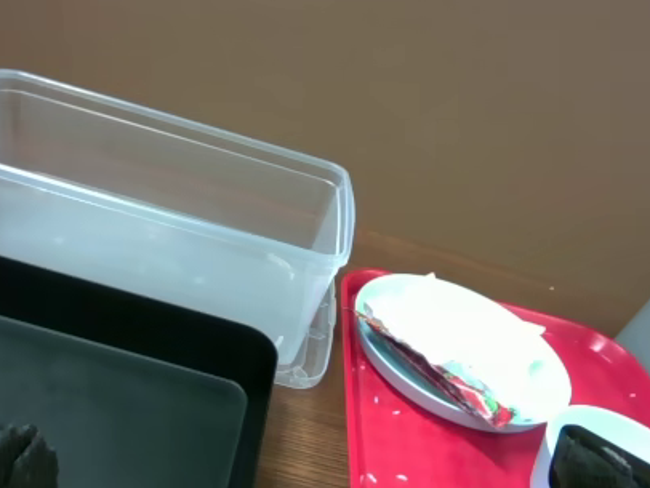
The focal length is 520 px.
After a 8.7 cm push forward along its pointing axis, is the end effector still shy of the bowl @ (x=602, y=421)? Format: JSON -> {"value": true}
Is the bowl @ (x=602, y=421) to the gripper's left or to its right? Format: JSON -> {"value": "right"}
